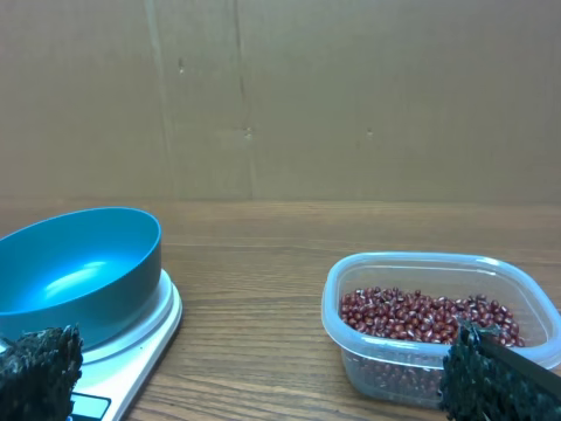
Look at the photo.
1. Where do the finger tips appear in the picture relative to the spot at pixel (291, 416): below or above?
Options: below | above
above
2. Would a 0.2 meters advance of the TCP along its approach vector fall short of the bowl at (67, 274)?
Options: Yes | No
Yes
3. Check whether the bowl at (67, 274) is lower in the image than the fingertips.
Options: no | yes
no
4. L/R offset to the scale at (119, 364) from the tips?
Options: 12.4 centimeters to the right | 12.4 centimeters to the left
12.4 centimeters to the left
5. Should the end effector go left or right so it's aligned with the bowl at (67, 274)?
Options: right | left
left
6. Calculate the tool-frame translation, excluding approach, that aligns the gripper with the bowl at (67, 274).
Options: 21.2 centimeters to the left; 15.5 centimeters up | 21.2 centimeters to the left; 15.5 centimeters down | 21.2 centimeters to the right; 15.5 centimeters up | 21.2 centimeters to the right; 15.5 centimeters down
21.2 centimeters to the left; 15.5 centimeters down
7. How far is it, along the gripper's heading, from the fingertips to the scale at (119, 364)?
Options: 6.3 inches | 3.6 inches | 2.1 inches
6.3 inches
